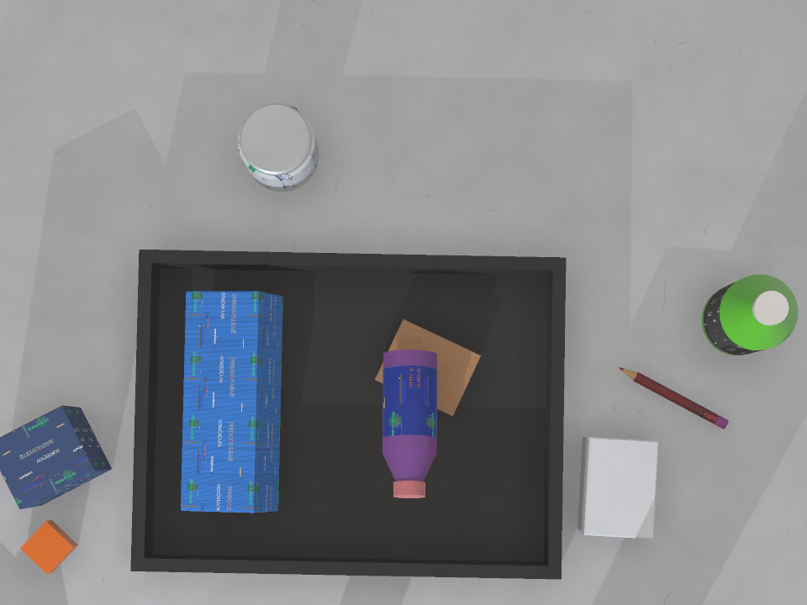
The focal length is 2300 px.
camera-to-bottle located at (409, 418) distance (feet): 7
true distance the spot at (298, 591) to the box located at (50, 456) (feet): 1
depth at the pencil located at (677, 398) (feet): 7
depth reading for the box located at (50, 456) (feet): 7
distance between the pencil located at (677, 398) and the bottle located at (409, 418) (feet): 1
